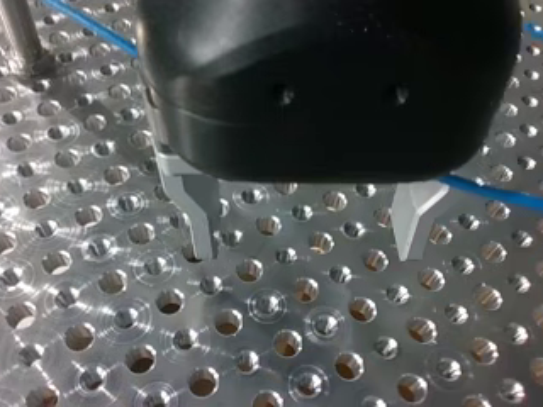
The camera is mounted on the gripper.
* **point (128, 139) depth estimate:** 8.1 inches
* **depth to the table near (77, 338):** 6.2 inches
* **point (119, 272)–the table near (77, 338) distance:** 1.0 inches
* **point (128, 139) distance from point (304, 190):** 2.9 inches
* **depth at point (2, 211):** 7.1 inches
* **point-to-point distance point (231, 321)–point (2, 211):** 3.5 inches
